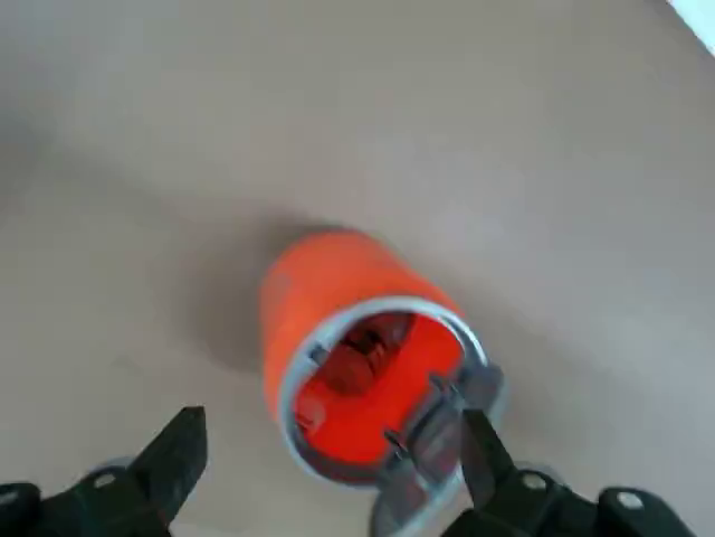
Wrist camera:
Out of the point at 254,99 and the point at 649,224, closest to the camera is the point at 254,99.
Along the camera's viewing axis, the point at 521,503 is 3.5 inches out.
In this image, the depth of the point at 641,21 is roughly 19.9 inches.
